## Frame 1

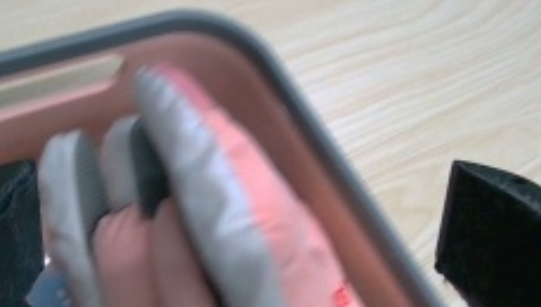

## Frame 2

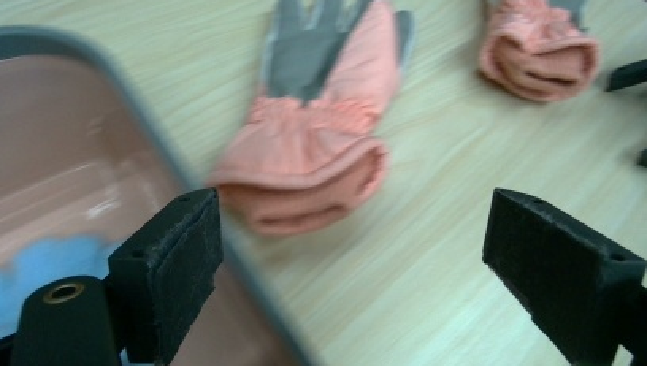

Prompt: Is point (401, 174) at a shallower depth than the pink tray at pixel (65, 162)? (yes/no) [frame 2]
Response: no

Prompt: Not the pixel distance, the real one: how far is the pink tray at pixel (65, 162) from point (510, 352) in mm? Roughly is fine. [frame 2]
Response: around 279 mm

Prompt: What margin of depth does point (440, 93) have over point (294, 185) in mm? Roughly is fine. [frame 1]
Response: around 163 mm

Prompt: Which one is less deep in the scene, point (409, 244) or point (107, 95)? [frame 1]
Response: point (107, 95)

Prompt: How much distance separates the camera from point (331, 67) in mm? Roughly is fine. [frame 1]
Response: around 370 mm

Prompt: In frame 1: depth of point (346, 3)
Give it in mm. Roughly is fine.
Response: around 408 mm

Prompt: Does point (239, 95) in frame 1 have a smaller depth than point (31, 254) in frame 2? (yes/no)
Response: no

